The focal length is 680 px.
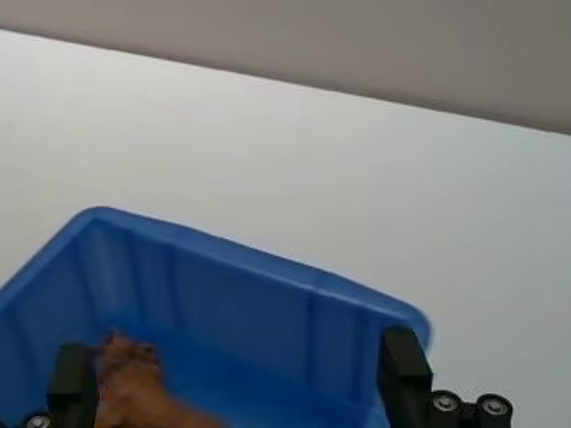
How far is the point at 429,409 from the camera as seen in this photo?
0.511 ft

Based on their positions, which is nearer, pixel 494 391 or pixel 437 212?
pixel 494 391

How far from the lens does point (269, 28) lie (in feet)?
1.829

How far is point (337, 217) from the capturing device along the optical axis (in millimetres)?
444

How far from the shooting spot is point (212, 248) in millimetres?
319

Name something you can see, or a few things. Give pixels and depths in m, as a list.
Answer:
- blue box [238,286]: 0.319 m

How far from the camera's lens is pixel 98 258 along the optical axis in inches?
13.55

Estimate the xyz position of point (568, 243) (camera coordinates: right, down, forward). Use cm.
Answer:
(16.9, 1.7, 42.6)

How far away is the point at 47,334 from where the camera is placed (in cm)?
32.2

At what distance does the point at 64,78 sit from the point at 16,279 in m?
0.329

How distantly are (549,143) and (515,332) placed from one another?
189mm

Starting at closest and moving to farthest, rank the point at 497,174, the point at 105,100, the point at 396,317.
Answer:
1. the point at 396,317
2. the point at 497,174
3. the point at 105,100

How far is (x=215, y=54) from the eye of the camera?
59.4 cm

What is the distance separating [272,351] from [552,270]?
0.178m

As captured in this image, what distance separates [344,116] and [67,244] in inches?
10.93

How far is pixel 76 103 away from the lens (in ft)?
1.807

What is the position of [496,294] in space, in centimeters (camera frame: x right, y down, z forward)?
(11.7, 4.5, 39.4)

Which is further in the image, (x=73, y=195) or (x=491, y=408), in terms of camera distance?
(x=73, y=195)
